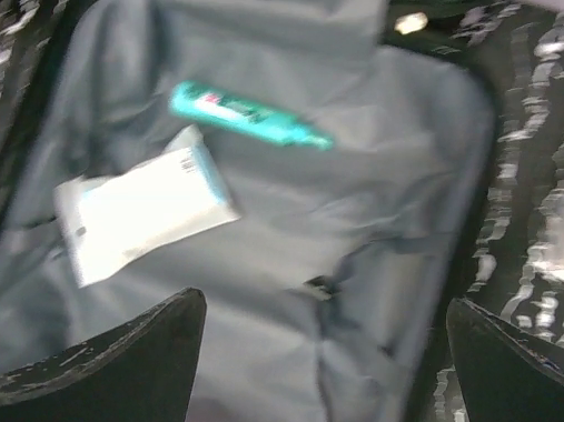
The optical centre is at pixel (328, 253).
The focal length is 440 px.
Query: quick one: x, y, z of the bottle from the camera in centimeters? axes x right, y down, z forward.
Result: (-13.8, -16.0, 45.6)
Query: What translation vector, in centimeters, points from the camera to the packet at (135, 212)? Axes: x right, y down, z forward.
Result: (-19.0, -4.0, 42.8)
